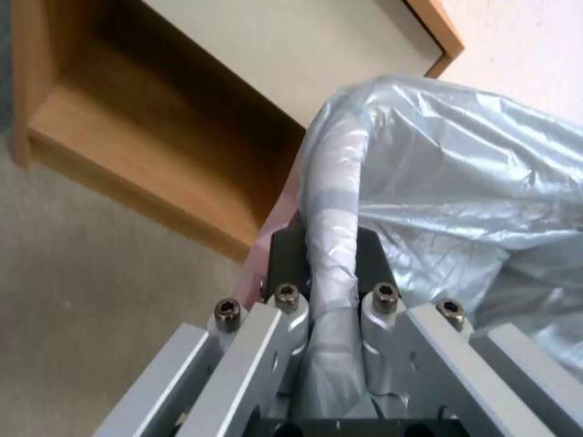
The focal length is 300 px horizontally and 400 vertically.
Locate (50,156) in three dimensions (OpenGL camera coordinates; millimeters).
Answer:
(-337, 64, -415)

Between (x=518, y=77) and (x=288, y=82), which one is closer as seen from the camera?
(x=288, y=82)

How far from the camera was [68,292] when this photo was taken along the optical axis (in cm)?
38.9

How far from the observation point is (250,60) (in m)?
0.31

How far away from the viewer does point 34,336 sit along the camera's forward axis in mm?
352

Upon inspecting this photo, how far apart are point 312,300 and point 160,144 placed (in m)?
0.46

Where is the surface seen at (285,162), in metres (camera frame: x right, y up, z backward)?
(-0.010, 0.085, -0.608)

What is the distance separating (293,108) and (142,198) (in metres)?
0.27

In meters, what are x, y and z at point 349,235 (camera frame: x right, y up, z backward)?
(0.022, -0.005, -0.109)

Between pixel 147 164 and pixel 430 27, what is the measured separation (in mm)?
402

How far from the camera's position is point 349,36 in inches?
11.48

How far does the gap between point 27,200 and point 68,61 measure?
16.0cm

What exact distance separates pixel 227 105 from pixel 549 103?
2.487 feet

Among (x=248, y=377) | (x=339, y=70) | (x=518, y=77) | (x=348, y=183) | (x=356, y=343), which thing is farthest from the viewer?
(x=518, y=77)

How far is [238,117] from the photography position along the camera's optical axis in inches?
24.99

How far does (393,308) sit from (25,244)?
1.554ft

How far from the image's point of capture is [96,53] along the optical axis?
1.573 feet

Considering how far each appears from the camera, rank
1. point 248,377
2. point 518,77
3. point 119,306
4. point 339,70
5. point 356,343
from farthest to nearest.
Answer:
1. point 518,77
2. point 119,306
3. point 339,70
4. point 356,343
5. point 248,377

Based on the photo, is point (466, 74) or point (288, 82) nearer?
point (288, 82)

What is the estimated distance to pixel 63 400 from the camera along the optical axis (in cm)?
34.4

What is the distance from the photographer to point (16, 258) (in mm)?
371

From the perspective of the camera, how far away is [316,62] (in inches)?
12.23

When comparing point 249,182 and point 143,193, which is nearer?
point 143,193
